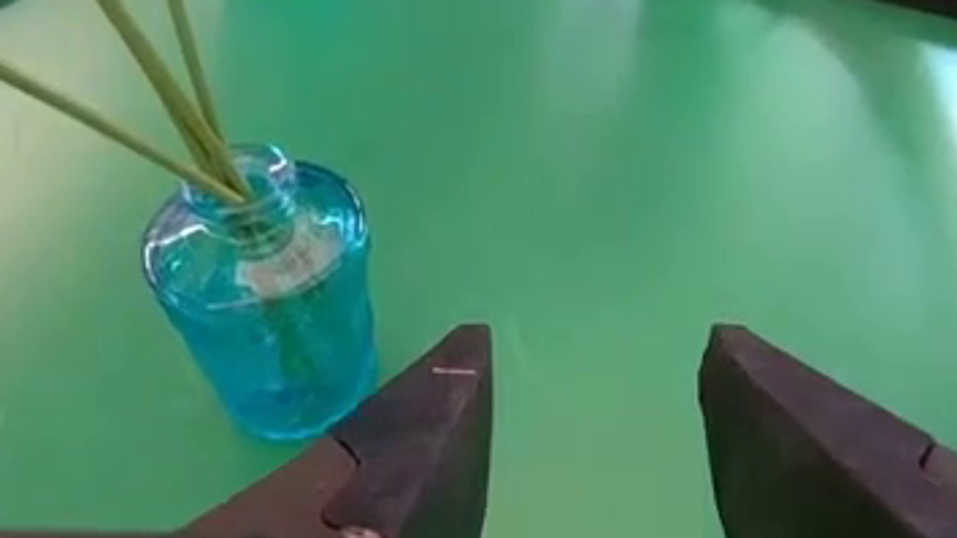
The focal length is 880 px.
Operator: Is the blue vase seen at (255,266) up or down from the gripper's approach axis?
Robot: down
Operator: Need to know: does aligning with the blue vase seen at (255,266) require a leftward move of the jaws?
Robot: yes
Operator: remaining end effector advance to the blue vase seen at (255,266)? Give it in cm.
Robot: about 14.6 cm
